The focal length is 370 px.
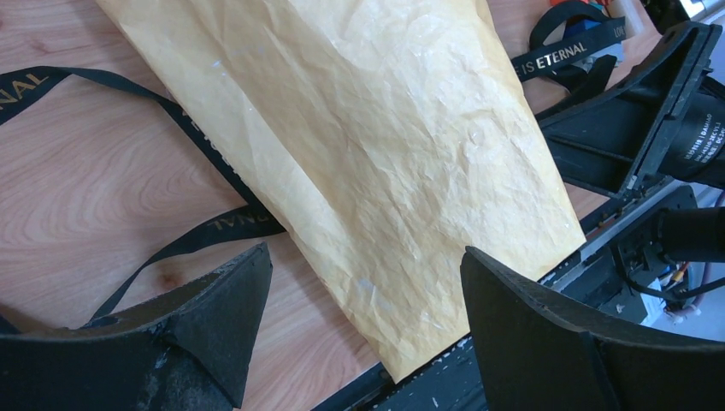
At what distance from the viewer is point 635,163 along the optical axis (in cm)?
21.9

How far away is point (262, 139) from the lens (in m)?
0.197

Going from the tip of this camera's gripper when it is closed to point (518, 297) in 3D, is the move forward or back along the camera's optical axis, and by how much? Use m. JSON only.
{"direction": "back", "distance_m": 0.056}

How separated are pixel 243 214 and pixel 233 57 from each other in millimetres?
93

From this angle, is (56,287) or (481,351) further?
(56,287)

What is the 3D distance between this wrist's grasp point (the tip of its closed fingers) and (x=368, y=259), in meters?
0.068

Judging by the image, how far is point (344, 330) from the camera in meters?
0.259

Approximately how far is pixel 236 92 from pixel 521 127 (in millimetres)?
151

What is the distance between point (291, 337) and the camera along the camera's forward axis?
241mm

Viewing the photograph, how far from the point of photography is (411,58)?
18.4 cm

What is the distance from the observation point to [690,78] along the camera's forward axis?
0.200 metres

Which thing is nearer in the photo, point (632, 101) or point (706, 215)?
point (632, 101)

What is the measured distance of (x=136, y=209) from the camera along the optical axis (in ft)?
0.681

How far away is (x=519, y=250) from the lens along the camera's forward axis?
0.202 metres

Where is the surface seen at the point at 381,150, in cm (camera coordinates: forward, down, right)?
(19.4, -3.1, 0.7)

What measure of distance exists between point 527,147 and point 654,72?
0.090 meters

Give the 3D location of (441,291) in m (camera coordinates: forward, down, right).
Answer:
(0.212, 0.047, 0.042)

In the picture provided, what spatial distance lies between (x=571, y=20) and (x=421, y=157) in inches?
12.38

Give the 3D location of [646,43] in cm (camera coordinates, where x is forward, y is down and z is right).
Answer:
(49.0, -22.3, 37.3)

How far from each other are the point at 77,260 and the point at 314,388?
0.158 meters

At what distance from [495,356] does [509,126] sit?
0.129 m

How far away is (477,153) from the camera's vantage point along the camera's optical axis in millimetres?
195

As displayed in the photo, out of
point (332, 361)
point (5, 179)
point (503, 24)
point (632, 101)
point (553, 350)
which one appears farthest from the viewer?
point (503, 24)

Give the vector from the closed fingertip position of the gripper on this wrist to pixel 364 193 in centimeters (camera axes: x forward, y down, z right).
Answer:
(5.3, -2.6, -0.1)

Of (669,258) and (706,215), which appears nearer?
(706,215)

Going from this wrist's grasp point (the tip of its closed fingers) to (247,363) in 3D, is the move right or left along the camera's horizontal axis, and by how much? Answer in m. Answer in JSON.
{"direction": "left", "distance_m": 0.039}

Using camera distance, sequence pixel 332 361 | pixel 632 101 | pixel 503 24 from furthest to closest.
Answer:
pixel 503 24 → pixel 332 361 → pixel 632 101
